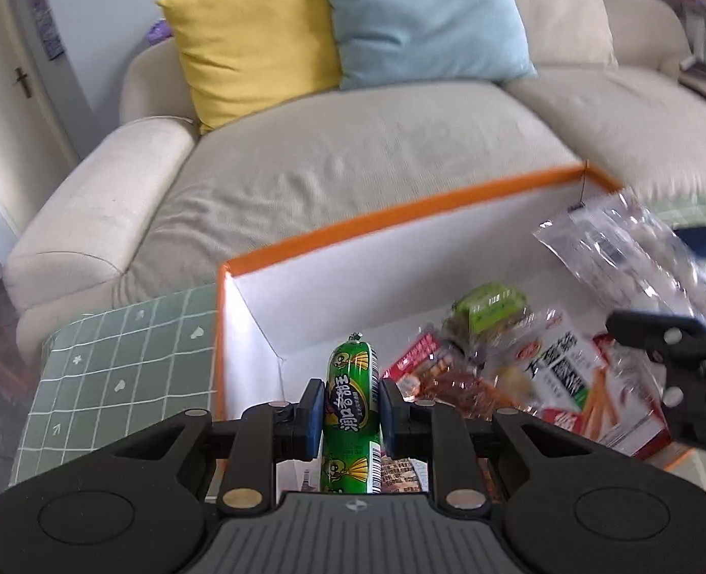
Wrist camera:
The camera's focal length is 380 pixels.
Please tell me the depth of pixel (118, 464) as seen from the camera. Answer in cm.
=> 6.1 centimeters
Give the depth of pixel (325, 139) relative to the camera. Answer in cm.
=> 59.3 centimeters
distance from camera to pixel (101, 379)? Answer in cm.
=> 34.6 centimeters
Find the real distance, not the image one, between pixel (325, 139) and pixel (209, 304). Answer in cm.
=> 34.7 centimeters
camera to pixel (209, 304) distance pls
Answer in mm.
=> 391 millimeters
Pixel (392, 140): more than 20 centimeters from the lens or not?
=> yes
